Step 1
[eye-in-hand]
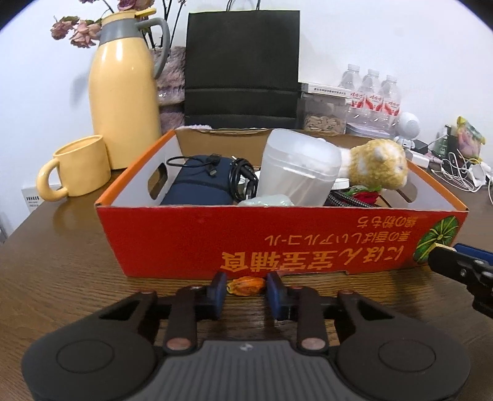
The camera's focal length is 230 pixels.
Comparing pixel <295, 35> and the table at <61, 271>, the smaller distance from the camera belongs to the table at <61, 271>.
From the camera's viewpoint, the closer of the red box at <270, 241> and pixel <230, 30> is the red box at <270, 241>.
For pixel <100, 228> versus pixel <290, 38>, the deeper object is pixel <290, 38>.
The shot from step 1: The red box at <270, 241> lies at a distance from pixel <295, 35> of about 458mm.
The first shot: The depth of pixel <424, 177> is 210mm.
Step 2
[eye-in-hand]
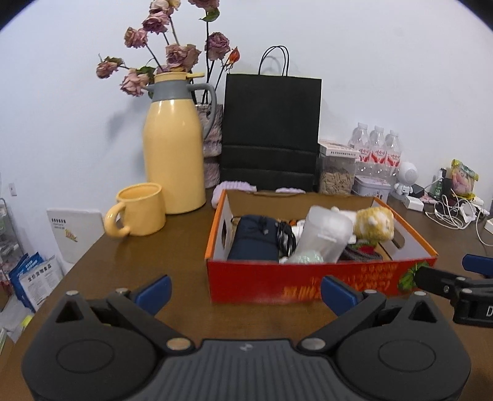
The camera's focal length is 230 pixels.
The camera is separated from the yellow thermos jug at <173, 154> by 433mm.
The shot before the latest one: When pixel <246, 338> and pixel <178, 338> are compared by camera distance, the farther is pixel <246, 338>.
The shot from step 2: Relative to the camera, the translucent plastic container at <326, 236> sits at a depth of 281mm.
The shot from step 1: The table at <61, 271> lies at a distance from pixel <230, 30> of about 520mm.
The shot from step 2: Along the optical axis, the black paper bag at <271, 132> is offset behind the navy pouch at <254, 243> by 229mm.
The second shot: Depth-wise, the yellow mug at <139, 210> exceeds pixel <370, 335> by 324mm.
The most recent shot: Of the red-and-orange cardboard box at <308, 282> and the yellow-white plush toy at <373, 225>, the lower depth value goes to the red-and-orange cardboard box.
